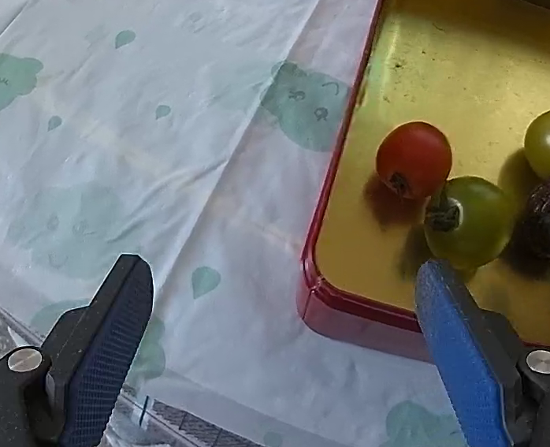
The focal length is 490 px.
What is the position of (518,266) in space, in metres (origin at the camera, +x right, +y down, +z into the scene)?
(0.105, 0.022, 0.192)

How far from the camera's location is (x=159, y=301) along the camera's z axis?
0.187 m

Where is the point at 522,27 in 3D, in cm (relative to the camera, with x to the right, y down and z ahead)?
(15.4, -11.5, 25.3)

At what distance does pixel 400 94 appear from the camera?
22.9 cm

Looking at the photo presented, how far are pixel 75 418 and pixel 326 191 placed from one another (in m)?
0.103

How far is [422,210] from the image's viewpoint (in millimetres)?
203

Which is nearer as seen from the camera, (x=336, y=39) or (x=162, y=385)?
(x=162, y=385)

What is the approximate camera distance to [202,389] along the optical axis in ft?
0.571

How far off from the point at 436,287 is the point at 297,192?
4.24 inches

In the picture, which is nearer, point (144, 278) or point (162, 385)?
point (144, 278)

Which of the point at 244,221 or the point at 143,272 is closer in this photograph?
the point at 143,272

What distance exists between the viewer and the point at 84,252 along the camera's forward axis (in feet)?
0.635

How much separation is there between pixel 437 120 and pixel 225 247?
4.65 inches

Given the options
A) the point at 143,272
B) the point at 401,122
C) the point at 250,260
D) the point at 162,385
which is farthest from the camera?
the point at 401,122

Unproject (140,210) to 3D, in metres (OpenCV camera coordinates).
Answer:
(-0.057, -0.004, 0.202)

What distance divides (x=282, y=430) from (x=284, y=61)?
0.175m

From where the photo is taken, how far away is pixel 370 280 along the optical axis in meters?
0.190

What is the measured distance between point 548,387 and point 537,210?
0.423ft

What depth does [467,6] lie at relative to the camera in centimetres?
25.8

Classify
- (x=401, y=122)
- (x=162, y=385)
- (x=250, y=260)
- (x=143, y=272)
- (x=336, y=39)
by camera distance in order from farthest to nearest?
(x=336, y=39) > (x=401, y=122) > (x=250, y=260) > (x=162, y=385) > (x=143, y=272)

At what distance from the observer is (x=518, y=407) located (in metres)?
0.072

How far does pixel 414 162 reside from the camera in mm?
184

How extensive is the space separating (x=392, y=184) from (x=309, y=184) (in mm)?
37
